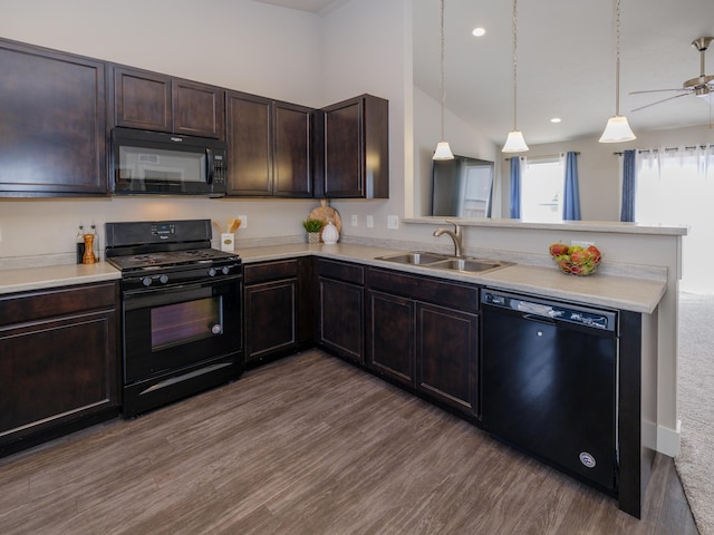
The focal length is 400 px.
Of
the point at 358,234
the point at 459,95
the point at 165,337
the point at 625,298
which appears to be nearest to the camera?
the point at 625,298

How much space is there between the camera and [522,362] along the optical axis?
6.54 ft

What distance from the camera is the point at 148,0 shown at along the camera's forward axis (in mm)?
2982

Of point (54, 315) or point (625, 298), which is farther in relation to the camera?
point (54, 315)

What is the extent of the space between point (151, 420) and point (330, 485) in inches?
50.4

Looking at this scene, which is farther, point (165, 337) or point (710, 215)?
point (710, 215)

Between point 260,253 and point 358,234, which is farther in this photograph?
point 358,234

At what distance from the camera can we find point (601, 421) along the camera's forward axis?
1742 millimetres

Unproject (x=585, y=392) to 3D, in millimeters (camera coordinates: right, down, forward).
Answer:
(1014, 558, 1776)

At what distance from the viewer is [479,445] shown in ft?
7.23

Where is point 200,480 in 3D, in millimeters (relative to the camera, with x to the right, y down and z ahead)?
(-756, 1030, 1928)

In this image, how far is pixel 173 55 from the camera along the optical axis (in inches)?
123

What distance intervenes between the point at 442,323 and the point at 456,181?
167 inches

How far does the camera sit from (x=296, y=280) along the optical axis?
3.33 metres

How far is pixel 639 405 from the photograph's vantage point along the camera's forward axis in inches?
64.6

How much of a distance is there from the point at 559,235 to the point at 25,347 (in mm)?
3065

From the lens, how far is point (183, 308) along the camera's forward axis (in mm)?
2641

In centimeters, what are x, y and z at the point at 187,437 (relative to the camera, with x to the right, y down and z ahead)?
(-97, 97, 229)

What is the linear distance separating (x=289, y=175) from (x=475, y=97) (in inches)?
137

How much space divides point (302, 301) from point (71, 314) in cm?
163

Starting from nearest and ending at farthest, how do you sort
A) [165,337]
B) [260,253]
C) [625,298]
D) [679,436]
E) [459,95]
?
1. [625,298]
2. [679,436]
3. [165,337]
4. [260,253]
5. [459,95]

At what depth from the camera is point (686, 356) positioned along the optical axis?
3424 mm

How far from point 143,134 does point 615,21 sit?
409 centimetres
